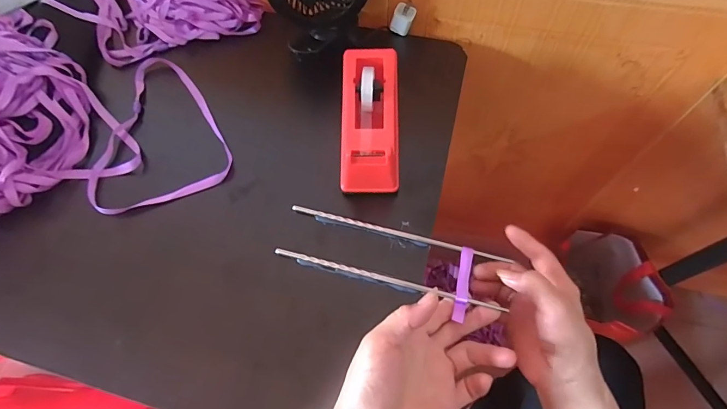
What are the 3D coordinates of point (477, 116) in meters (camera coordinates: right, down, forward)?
(0.204, -0.158, 0.679)

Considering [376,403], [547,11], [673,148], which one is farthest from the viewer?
[673,148]

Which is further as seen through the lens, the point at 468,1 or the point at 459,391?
the point at 468,1

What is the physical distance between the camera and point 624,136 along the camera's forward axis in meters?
0.651

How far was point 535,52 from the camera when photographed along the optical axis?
1.751 ft

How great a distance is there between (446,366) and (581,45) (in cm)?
45.3

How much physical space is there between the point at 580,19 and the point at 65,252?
66.4 cm

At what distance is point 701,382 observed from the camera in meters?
0.852

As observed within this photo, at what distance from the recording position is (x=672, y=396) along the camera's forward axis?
105.1 centimetres

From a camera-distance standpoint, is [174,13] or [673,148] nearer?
[174,13]

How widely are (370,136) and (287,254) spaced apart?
140 millimetres

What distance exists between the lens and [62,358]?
368mm

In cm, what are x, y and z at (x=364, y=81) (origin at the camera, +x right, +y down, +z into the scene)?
(0.2, -12.5, 38.4)

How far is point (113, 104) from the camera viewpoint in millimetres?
538

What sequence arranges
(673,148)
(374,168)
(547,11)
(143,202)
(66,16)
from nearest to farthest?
(374,168)
(143,202)
(547,11)
(66,16)
(673,148)

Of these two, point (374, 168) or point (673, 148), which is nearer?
point (374, 168)

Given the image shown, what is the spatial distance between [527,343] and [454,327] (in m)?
0.070

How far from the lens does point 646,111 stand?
58.9 centimetres

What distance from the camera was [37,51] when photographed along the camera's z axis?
1.576ft

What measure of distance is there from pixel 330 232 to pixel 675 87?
53.6 cm

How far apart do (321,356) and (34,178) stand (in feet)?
1.208

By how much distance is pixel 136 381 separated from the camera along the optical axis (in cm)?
35.1

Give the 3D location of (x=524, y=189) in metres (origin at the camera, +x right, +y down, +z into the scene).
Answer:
(0.347, -0.034, 0.824)
